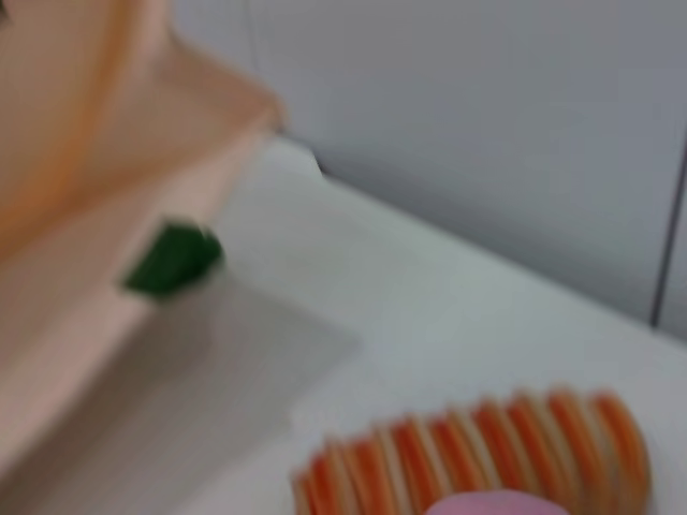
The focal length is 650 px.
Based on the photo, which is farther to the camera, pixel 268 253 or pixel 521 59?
pixel 268 253

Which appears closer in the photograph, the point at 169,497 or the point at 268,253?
the point at 169,497

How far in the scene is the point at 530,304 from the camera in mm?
424

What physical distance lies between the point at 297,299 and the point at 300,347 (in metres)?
0.045

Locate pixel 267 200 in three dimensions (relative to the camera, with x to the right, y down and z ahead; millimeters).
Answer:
(-71, -50, 552)

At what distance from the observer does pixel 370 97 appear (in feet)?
1.647

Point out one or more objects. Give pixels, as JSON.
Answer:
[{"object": "roll", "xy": [483, 450]}, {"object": "peach", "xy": [490, 504]}]

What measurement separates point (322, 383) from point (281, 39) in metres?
0.312

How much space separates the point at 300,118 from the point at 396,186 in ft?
0.395

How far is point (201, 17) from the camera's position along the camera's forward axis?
63.4 centimetres

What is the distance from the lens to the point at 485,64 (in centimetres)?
40.7

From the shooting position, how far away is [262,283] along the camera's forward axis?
0.464 meters

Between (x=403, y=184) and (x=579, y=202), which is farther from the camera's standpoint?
(x=403, y=184)

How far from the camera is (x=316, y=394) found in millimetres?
381

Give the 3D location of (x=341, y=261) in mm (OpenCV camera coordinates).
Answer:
(-7, 2, 477)

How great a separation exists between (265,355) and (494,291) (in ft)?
0.515

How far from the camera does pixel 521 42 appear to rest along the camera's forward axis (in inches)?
14.95

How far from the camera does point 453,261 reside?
0.465 m
